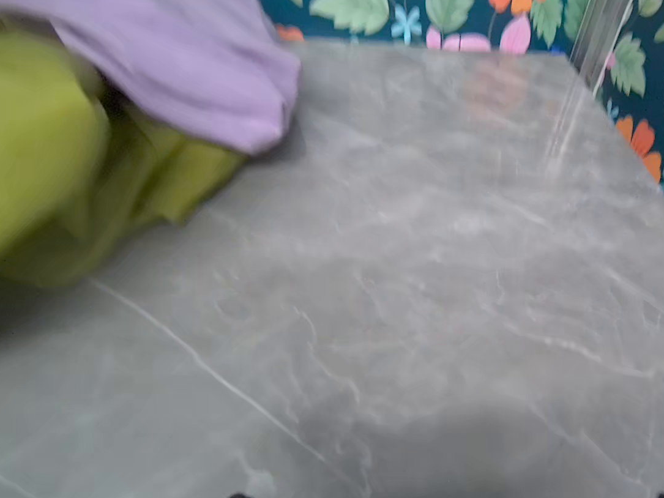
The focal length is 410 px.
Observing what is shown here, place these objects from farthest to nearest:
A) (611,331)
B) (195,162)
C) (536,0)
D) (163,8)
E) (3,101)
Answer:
(536,0), (195,162), (163,8), (611,331), (3,101)

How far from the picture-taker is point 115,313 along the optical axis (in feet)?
0.779

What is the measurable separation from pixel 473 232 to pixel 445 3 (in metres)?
0.296

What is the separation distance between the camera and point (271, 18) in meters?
0.466

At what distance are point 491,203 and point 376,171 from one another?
8.5 centimetres

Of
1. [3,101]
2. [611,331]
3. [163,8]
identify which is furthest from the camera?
[163,8]

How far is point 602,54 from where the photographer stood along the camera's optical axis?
0.431m

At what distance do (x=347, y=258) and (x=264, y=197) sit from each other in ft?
0.239

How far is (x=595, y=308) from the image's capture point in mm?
210

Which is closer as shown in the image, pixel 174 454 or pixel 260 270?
pixel 174 454

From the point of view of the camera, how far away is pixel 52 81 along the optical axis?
0.178 m

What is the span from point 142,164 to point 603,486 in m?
0.269

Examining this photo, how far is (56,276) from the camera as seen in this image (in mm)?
238

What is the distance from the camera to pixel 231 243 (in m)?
0.263

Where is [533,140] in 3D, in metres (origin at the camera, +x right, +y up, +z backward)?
(0.170, 0.088, -0.324)

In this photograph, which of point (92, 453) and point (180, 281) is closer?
point (92, 453)

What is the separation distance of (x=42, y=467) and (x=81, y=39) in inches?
7.12

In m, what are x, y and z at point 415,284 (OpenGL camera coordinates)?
(0.049, -0.019, -0.234)

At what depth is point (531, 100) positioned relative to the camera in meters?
0.367

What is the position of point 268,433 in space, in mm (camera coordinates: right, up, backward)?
(-25, -75, -187)

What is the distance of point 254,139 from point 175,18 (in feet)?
0.203

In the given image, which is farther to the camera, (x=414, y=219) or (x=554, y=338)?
(x=414, y=219)

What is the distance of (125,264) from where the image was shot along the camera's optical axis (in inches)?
10.16
